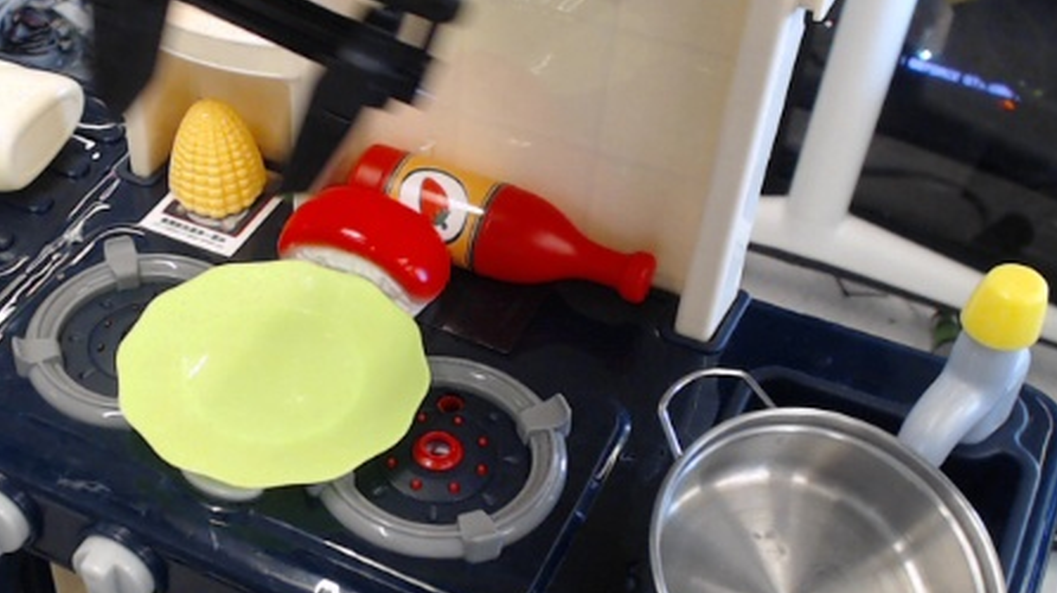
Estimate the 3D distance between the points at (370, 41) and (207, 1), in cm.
4.5
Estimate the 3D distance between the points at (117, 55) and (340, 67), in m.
0.062
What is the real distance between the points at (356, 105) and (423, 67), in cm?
1.9
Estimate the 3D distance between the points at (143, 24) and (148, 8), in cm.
0.5
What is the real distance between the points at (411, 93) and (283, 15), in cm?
3.8
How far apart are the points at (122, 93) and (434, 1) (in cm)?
9.1
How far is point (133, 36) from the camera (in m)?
0.374
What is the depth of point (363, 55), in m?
0.352
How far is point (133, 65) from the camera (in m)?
0.385
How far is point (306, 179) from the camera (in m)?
0.382
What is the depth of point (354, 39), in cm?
36.2
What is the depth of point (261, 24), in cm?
36.5
